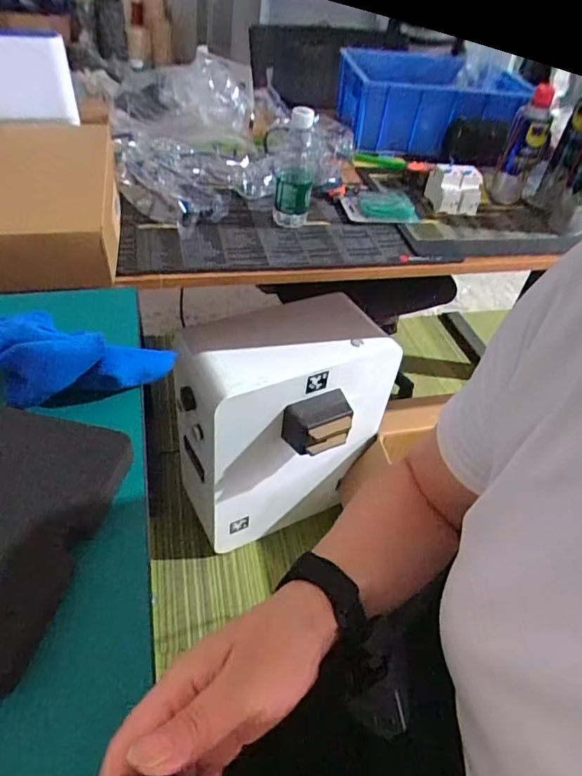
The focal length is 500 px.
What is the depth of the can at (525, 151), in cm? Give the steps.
Opposite edges: (549, 82), (503, 205)
Actual span ≈ 23.5 cm
Apparent span = √((549 - 503)² + (205 - 82)²) = 131 px
Distance = focal length × actual span / apparent span = 500 × 23.5 / 131 = 89.7 cm
